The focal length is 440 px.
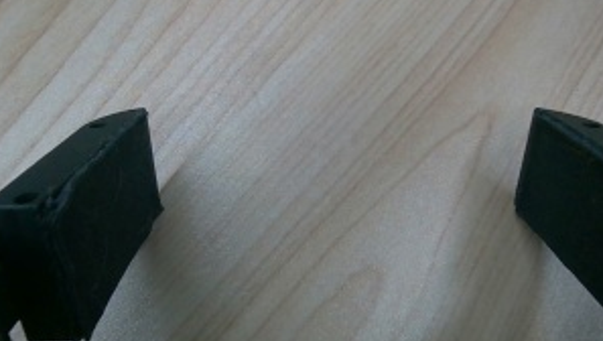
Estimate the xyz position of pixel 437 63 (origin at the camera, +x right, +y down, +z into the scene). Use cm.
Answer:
(4.3, -3.3, 13.6)

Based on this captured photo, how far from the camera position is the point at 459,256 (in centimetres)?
11.6

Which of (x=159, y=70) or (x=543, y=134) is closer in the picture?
(x=543, y=134)

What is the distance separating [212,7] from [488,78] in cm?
9.1

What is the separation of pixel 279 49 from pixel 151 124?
45 mm

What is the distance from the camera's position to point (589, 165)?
7.8cm

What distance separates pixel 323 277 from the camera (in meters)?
0.114

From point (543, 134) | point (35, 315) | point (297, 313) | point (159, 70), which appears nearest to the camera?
point (35, 315)

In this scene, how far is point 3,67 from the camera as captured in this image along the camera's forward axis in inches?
5.23

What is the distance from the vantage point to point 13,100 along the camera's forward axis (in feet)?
0.424

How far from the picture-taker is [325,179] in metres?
0.123

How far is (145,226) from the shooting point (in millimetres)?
95

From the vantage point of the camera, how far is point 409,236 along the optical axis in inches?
4.65

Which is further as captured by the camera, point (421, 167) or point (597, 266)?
point (421, 167)

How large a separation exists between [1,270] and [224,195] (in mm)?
61

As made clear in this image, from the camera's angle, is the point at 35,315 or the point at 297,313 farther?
the point at 297,313

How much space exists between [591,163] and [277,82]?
85mm

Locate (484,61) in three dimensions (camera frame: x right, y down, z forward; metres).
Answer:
(0.058, -0.034, 0.136)

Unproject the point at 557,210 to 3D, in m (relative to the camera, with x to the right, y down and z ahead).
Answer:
(0.052, 0.008, 0.089)

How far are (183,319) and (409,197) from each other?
66 mm

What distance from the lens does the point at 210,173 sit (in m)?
0.123

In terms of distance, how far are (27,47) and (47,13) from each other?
13 millimetres

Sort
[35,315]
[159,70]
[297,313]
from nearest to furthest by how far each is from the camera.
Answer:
[35,315] < [297,313] < [159,70]
